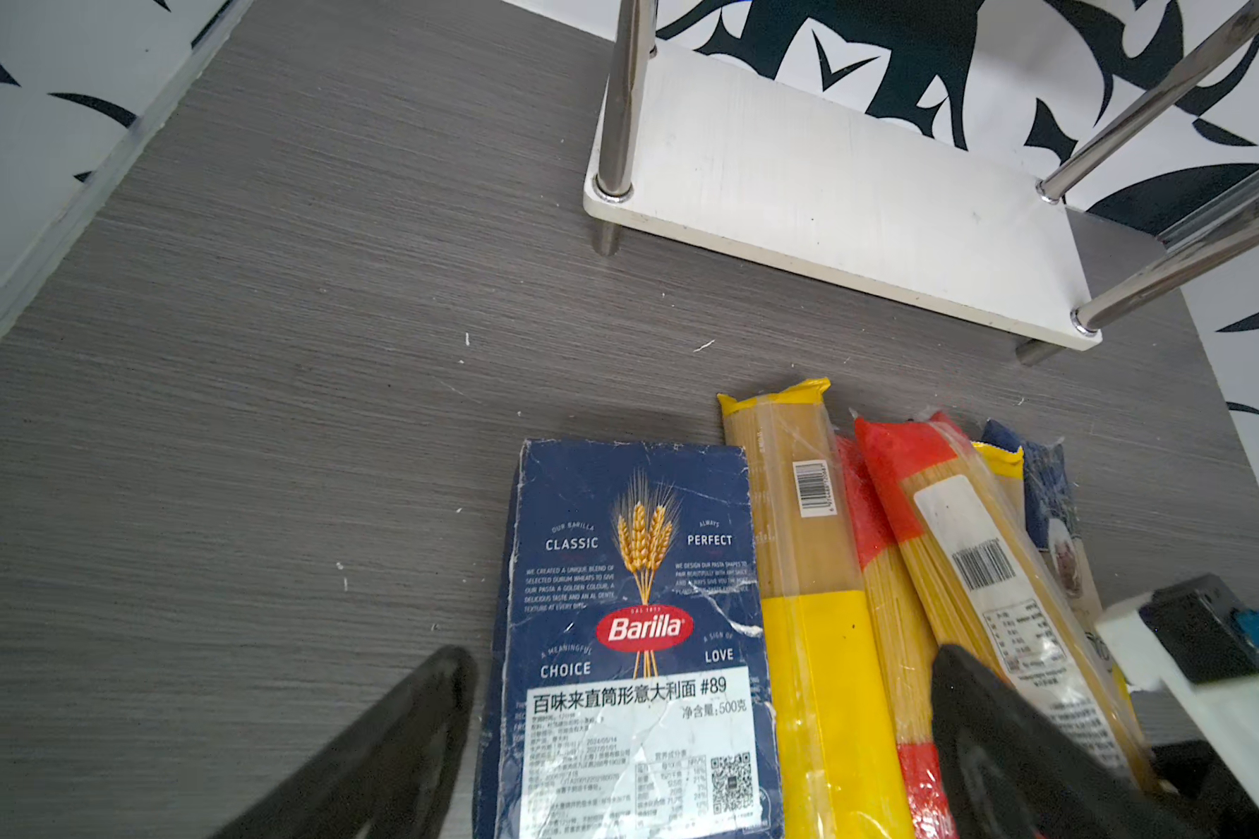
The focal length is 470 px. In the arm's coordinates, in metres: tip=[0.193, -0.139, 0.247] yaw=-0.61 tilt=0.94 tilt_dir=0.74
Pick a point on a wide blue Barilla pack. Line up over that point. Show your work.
Wide blue Barilla pack: at (636, 622)
Going straight down, the gripper lands at: (595, 657)
Offset right in the image: about 0.020 m
Offset up in the image: about 0.015 m
Image right, in the arm's axes = (cos(yaw), sin(yaw)) = (cos(-0.61), sin(-0.61)) = (0.820, -0.573)
Image up, in the arm's axes = (-sin(yaw), cos(yaw)) = (0.573, 0.820)
Move = offset right * image right + offset up * image up = 0.020 * (0.820, -0.573) + 0.015 * (0.573, 0.820) = (0.025, 0.001) m
New position = tip + move = (0.193, -0.139) + (0.025, 0.001) = (0.218, -0.138) m
Length of the move = sqrt(0.025^2 + 0.001^2) = 0.025 m
Lined up already (within 0.02 m)? 0.025 >= 0.02, so no
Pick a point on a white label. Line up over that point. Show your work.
White label: at (969, 544)
Going straight down, the gripper lands at: (595, 657)
Offset right in the image: about 0.216 m
Offset up in the image: about 0.057 m
Image right, in the arm's axes = (cos(yaw), sin(yaw)) = (cos(-0.61), sin(-0.61)) = (0.820, -0.573)
Image up, in the arm's axes = (-sin(yaw), cos(yaw)) = (0.573, 0.820)
Move = offset right * image right + offset up * image up = 0.216 * (0.820, -0.573) + 0.057 * (0.573, 0.820) = (0.210, -0.077) m
New position = tip + move = (0.193, -0.139) + (0.210, -0.077) = (0.403, -0.216) m
Length of the move = sqrt(0.210^2 + (-0.077)^2) = 0.224 m
Lined up already (within 0.02 m)? 0.224 >= 0.02, so no
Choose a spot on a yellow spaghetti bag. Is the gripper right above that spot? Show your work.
Yellow spaghetti bag: at (815, 588)
Going straight down, the gripper lands at: (595, 657)
Offset right in the image: about 0.137 m
Offset up in the image: about 0.036 m
Image right, in the arm's axes = (cos(yaw), sin(yaw)) = (cos(-0.61), sin(-0.61)) = (0.820, -0.573)
Image up, in the arm's axes = (-sin(yaw), cos(yaw)) = (0.573, 0.820)
Move = offset right * image right + offset up * image up = 0.137 * (0.820, -0.573) + 0.036 * (0.573, 0.820) = (0.133, -0.049) m
New position = tip + move = (0.193, -0.139) + (0.133, -0.049) = (0.326, -0.188) m
Length of the move = sqrt(0.133^2 + (-0.049)^2) = 0.142 m
Lined up (within 0.02 m)? 0.142 >= 0.02, so no
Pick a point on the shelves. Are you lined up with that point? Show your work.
Shelves: at (843, 189)
Going straight down, the gripper lands at: (595, 657)
Offset right in the image: about 0.197 m
Offset up in the image: about 0.364 m
Image right, in the arm's axes = (cos(yaw), sin(yaw)) = (cos(-0.61), sin(-0.61)) = (0.820, -0.573)
Image up, in the arm's axes = (-sin(yaw), cos(yaw)) = (0.573, 0.820)
Move = offset right * image right + offset up * image up = 0.197 * (0.820, -0.573) + 0.364 * (0.573, 0.820) = (0.370, 0.186) m
New position = tip + move = (0.193, -0.139) + (0.370, 0.186) = (0.563, 0.047) m
Length of the move = sqrt(0.370^2 + 0.186^2) = 0.414 m
Lined up (within 0.02 m)? 0.414 >= 0.02, so no
